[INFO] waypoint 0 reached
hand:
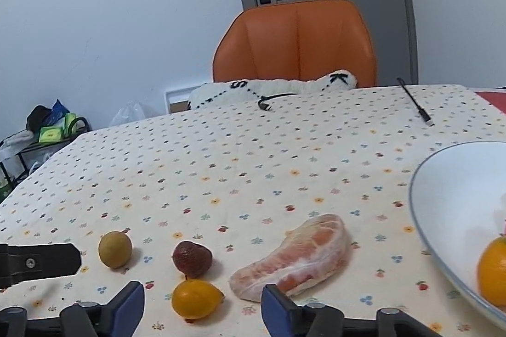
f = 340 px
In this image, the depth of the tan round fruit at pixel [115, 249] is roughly 9.7 inches.
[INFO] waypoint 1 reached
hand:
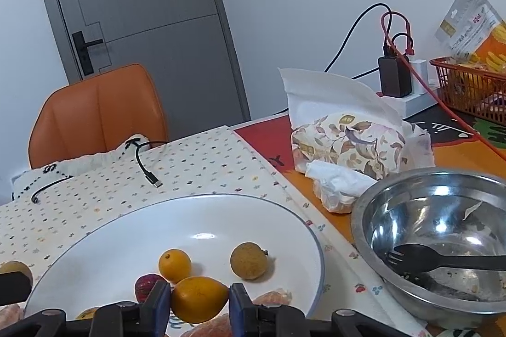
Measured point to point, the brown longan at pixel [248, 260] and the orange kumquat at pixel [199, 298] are 4.3 inches apart.
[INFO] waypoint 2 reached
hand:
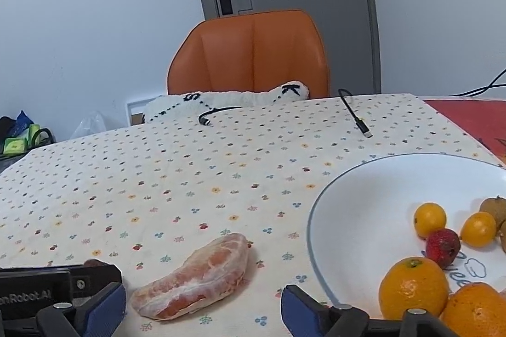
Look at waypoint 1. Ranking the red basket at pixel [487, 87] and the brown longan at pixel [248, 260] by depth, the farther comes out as the red basket.
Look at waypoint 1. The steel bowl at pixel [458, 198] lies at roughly 7.9 inches from the camera.
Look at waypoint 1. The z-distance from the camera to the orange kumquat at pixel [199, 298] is 5.0 inches.
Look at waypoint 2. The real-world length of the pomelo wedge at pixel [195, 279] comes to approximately 3.2 inches.
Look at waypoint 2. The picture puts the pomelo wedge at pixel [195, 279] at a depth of 8.1 inches.
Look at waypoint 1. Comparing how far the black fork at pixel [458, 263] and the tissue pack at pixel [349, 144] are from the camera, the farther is the tissue pack.
